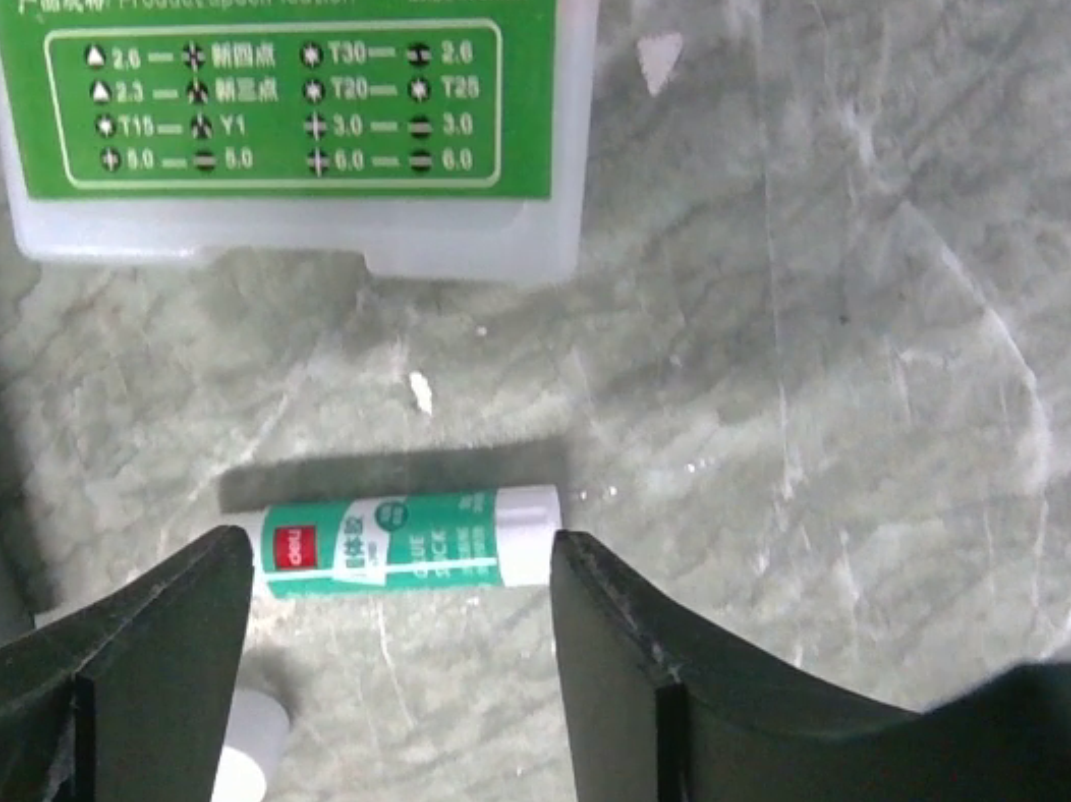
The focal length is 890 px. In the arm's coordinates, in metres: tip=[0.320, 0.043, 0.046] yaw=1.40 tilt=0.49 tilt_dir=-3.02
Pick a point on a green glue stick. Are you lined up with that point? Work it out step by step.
Green glue stick: at (434, 540)
Going straight down, the gripper lands at: (437, 452)
Error right in the picture ≈ 0.002 m
Error up in the picture ≈ -0.011 m
Picture right, in the arm's axes = (cos(yaw), sin(yaw)) = (cos(1.40), sin(1.40)) = (0.170, 0.985)
Picture up, in the arm's axes = (-sin(yaw), cos(yaw)) = (-0.985, 0.170)
Move = error right · picture right + error up · picture up = 0.002 · (0.170, 0.985) + (-0.011) · (-0.985, 0.170) = (0.011, 0.000) m
Target = tip + move = (0.320, 0.043) + (0.011, 0.000) = (0.331, 0.043) m
Length of the move = √(0.011² + 0.000²) = 0.011 m
Lined up (within 0.02 m)? 0.011 < 0.02, so yes
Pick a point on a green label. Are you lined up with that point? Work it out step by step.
Green label: at (224, 72)
Going straight down, the gripper lands at: (437, 452)
Error right in the picture ≈ -0.022 m
Error up in the picture ≈ 0.074 m
Picture right, in the arm's axes = (cos(yaw), sin(yaw)) = (cos(1.40), sin(1.40)) = (0.170, 0.985)
Picture up, in the arm's axes = (-sin(yaw), cos(yaw)) = (-0.985, 0.170)
Move = error right · picture right + error up · picture up = -0.022 · (0.170, 0.985) + 0.074 · (-0.985, 0.170) = (-0.077, -0.009) m
Target = tip + move = (0.320, 0.043) + (-0.077, -0.009) = (0.243, 0.034) m
Length of the move = √((-0.077)² + (-0.009)²) = 0.078 m
Lined up (within 0.02 m)? 0.078 ≥ 0.02, so no
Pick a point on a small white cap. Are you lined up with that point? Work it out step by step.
Small white cap: at (255, 743)
Going straight down, the gripper lands at: (437, 452)
Error right in the picture ≈ -0.040 m
Error up in the picture ≈ -0.070 m
Picture right, in the arm's axes = (cos(yaw), sin(yaw)) = (cos(1.40), sin(1.40)) = (0.170, 0.985)
Picture up, in the arm's axes = (-sin(yaw), cos(yaw)) = (-0.985, 0.170)
Move = error right · picture right + error up · picture up = -0.040 · (0.170, 0.985) + (-0.070) · (-0.985, 0.170) = (0.062, -0.051) m
Target = tip + move = (0.320, 0.043) + (0.062, -0.051) = (0.382, -0.008) m
Length of the move = √(0.062² + (-0.051)²) = 0.080 m
Lined up (within 0.02 m)? 0.080 ≥ 0.02, so no
